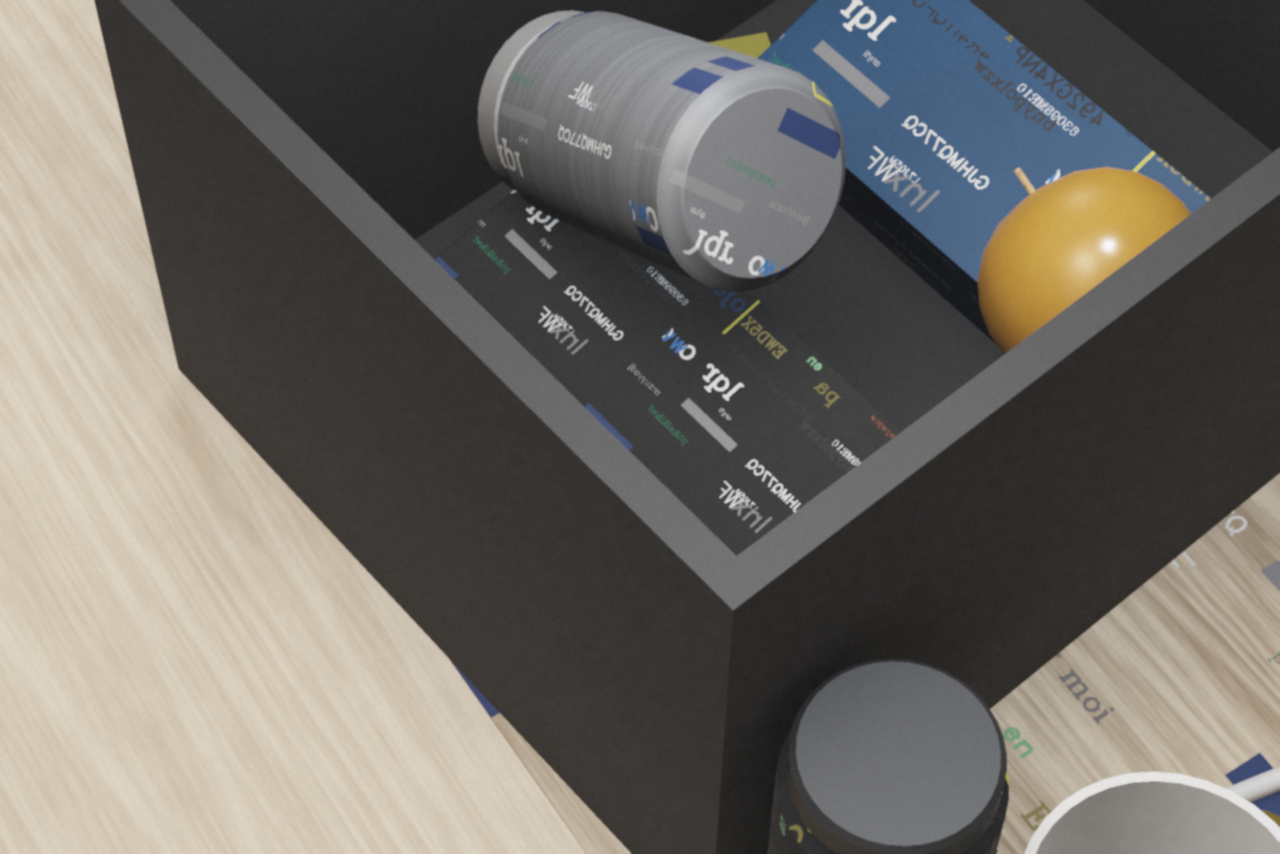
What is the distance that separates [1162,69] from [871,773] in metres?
0.440

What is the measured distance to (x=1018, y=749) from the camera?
974mm

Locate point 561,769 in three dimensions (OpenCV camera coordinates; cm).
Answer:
(-2.7, 11.6, 96.0)

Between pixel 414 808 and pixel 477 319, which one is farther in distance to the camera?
pixel 414 808

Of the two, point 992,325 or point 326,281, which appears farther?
point 992,325

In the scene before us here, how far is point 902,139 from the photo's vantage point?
1.022 metres

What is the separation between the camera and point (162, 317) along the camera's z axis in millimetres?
1072

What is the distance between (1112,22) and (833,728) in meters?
0.446

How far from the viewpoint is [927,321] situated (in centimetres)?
106.9

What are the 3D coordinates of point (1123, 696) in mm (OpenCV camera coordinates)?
(169, 94, 986)

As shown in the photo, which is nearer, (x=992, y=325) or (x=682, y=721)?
(x=682, y=721)

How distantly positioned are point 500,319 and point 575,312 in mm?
26

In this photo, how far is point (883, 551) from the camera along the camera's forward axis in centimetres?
80.1

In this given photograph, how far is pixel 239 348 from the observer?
97.9 cm

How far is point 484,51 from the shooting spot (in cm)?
103.5

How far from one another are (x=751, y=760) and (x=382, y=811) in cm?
17.1

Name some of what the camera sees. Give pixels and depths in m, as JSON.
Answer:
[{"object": "jar", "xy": [665, 145], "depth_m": 0.861}]

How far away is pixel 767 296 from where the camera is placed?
1.075 metres
